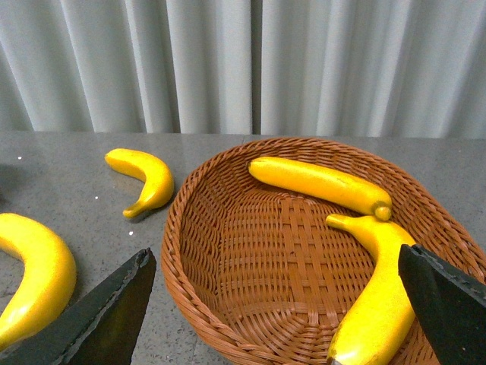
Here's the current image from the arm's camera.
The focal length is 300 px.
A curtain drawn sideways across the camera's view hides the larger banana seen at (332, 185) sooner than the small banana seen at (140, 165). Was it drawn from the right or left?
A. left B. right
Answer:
B
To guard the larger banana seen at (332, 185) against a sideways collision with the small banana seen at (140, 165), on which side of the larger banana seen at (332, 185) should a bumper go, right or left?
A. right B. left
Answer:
B
